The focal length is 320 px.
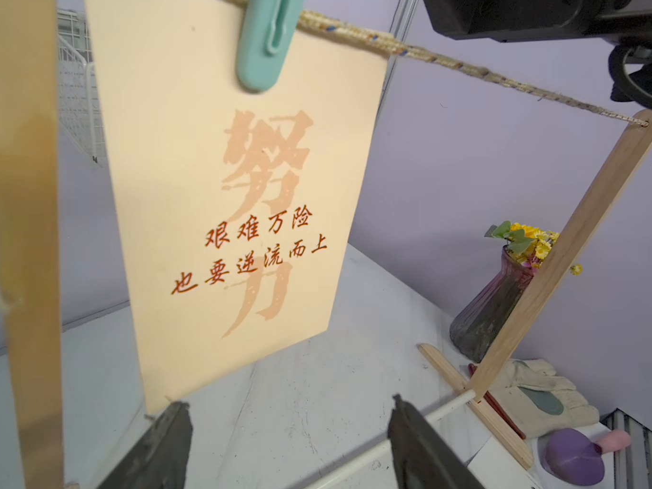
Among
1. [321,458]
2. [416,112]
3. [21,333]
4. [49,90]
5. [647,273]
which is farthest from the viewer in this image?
[416,112]

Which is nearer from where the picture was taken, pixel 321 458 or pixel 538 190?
pixel 321 458

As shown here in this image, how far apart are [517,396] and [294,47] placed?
719mm

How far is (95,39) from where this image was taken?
0.229ft

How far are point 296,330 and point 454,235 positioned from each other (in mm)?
710

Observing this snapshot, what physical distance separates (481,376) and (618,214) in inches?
14.70

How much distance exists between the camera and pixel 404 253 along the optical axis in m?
0.90

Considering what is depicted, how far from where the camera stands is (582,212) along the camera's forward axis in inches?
17.25

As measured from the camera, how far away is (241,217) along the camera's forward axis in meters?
0.12

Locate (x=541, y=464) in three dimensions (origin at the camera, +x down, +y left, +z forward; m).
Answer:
(0.322, -0.334, 0.546)

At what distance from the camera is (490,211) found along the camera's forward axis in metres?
0.75

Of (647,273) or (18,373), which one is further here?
(647,273)

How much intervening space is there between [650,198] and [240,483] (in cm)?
76.9

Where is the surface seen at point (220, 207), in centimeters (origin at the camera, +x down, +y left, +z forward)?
(-1.3, 3.8, 11.2)

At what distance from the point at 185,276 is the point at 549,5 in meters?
0.20

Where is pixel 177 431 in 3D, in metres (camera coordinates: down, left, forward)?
(0.046, 0.039, 0.082)

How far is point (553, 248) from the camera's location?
0.47 metres

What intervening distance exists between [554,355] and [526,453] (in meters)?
0.29

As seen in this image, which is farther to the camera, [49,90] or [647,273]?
[647,273]

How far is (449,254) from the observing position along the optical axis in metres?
0.82

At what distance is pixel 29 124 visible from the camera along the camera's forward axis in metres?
0.06

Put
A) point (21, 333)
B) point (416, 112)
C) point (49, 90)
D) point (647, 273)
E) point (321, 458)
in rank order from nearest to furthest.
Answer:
1. point (49, 90)
2. point (21, 333)
3. point (321, 458)
4. point (647, 273)
5. point (416, 112)

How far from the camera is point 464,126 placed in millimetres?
734
